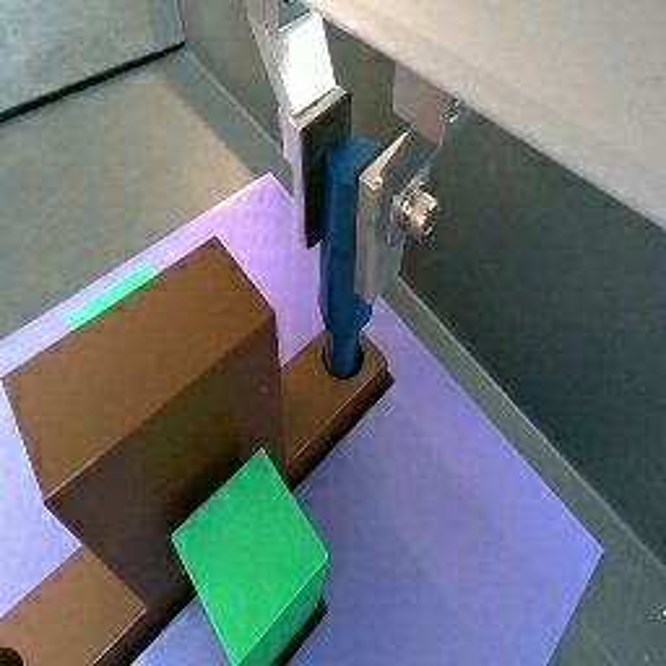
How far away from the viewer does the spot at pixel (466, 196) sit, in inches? 9.8 inches.
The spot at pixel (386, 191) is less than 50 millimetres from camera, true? No.
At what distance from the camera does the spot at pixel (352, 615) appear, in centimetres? 14.9 centimetres.
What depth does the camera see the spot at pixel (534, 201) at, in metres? 0.222 metres.
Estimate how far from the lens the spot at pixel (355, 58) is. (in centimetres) 27.4 centimetres.
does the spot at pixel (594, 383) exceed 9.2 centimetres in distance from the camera Yes.
